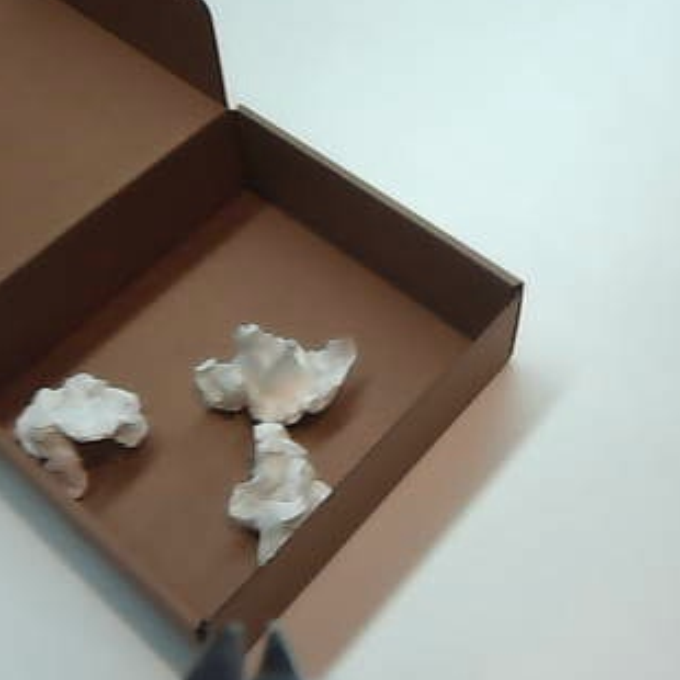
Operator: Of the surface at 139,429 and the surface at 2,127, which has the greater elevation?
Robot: the surface at 2,127
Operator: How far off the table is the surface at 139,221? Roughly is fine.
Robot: 4 cm
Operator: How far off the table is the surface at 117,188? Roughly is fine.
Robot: 6 cm
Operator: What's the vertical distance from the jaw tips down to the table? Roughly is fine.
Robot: 33 cm
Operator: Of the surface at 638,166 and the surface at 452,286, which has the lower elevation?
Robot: the surface at 638,166
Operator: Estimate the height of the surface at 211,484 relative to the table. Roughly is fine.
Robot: 0 cm
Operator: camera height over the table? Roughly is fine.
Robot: 43 cm
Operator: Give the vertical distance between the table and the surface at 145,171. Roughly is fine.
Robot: 6 cm
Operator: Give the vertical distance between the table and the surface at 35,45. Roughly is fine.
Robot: 6 cm
